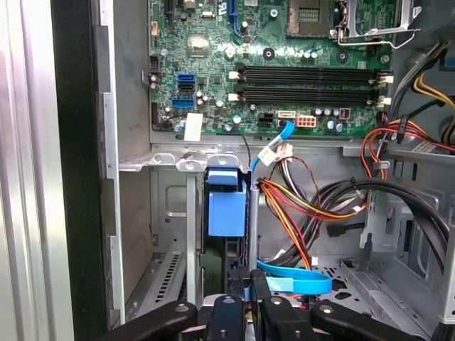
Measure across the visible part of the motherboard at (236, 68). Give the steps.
Physical size ≈ 24.3 cm
Opposite edges: (149, 68), (388, 68)
Size in the image = 388 − 149 = 239 px
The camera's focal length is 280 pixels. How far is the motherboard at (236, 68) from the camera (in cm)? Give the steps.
Distance from the camera = focal length × physical size / size in the image = 280 × 24.3 / 239 = 28.5 cm
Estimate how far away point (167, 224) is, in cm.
32.4
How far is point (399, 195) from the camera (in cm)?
23.5
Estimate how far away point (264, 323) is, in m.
0.108
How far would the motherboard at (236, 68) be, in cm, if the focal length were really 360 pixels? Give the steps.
Distance from the camera = focal length × physical size / size in the image = 360 × 24.3 / 239 = 36.6 cm
